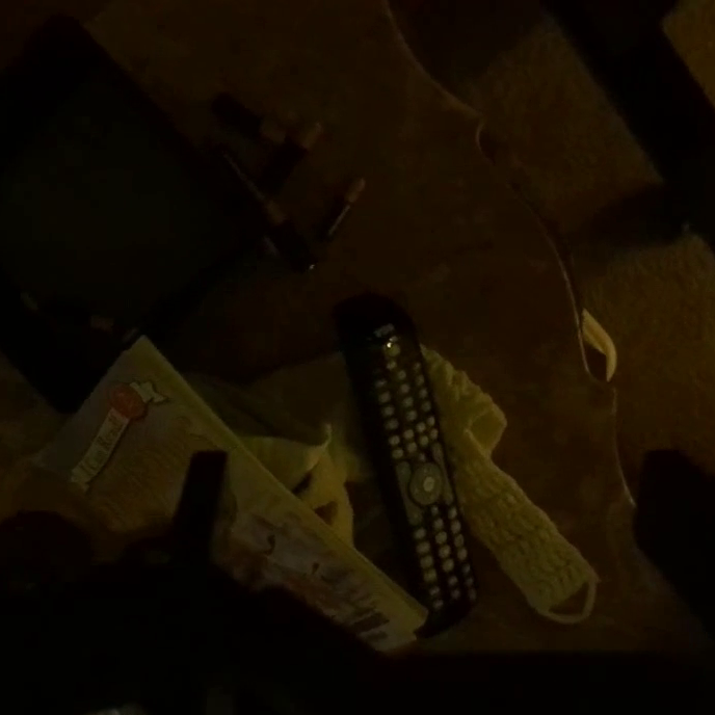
Does the black remote measure less than 62mm from side to side? Yes or no?
Answer: yes
I'd like the real length of the black remote, please.
Answer: 206mm
What distance separates the pale rectangular booklet from the camera?
Answer: 442mm
